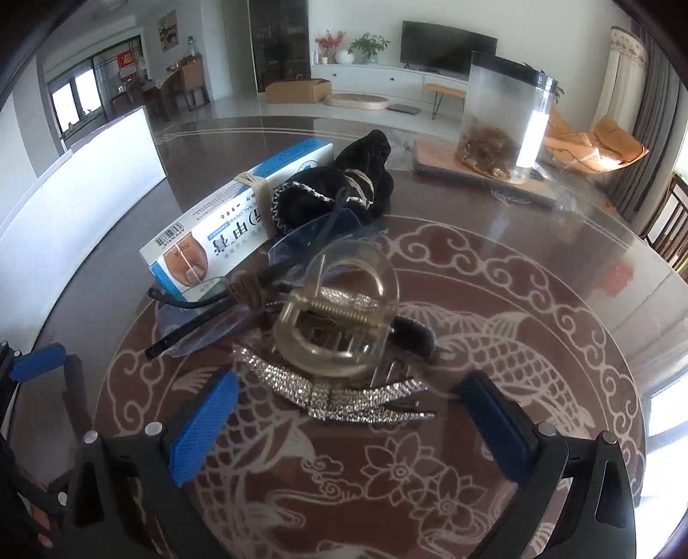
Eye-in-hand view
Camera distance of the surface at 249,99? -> Roughly 2545 millimetres
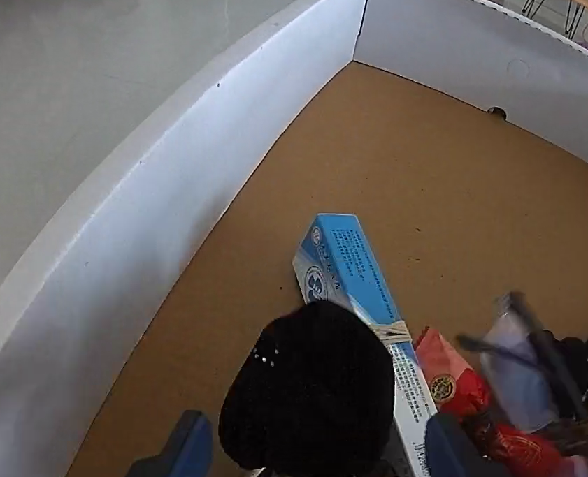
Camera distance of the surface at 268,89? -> Roughly 243 millimetres
